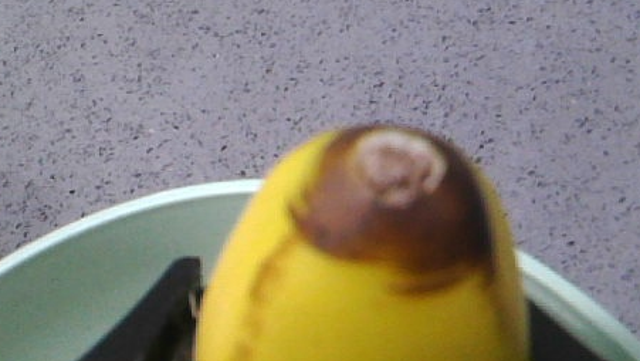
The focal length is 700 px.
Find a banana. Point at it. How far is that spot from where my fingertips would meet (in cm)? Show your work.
Where the fingertips would meet: pixel (333, 306), depth ≈ 11.7 cm
Banana: pixel (362, 330), depth ≈ 7.0 cm
Ahead = object depth - fingertip depth = 7.0 - 11.7 = -4.7 cm
Right of the fingertips ≈ 0.2 cm
Down from the fingertips ≈ -1.0 cm
Straight-line distance = √(ahead² + right² + down²) = √((-4.7)² + 0.2² + (-1.0)²) = 4.8 cm
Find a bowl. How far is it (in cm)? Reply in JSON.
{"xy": [37, 309], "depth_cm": 16.9}
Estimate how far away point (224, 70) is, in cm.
32.6
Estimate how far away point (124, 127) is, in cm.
31.7
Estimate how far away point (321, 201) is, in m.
0.077
